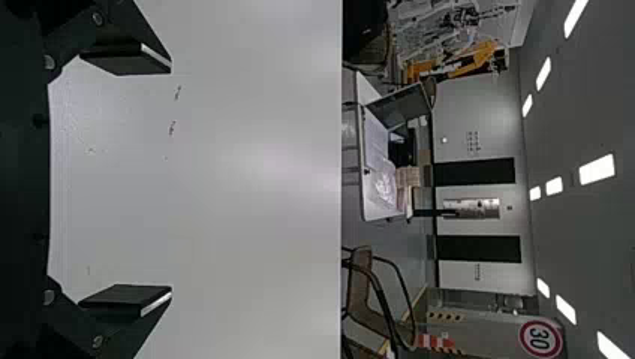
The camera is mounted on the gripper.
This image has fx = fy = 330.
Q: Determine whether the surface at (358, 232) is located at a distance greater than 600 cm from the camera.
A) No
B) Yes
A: A
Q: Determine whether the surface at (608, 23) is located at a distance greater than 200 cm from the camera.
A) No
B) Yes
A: B
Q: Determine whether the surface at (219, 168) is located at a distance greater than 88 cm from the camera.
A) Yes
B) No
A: B
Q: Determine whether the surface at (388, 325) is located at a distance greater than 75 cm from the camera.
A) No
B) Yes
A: B
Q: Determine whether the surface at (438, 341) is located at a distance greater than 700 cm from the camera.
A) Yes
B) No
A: B
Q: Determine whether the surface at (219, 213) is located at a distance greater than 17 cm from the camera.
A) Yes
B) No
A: A
